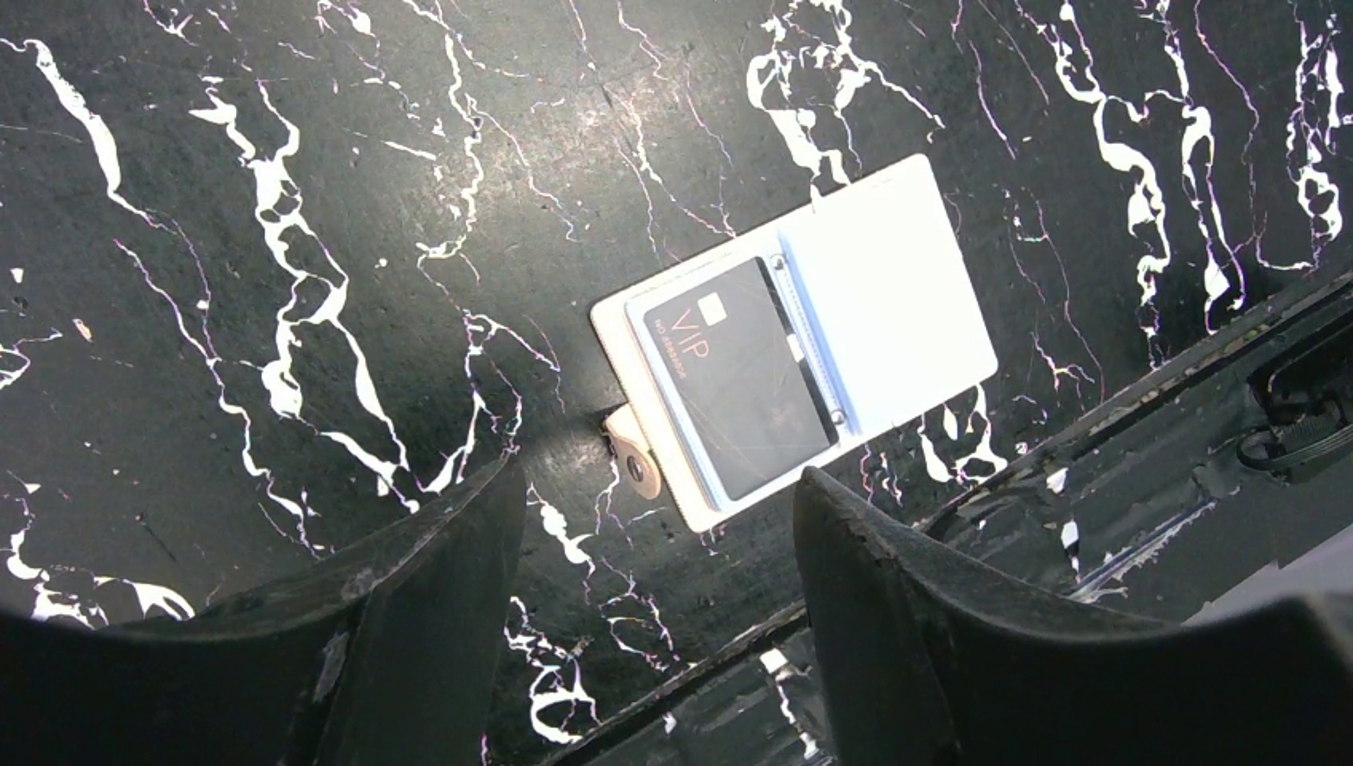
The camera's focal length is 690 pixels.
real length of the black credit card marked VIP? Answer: 0.08 m, roughly.
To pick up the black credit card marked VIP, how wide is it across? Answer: It's about 0.05 m across.
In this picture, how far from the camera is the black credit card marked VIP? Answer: The camera is 0.27 m from the black credit card marked VIP.
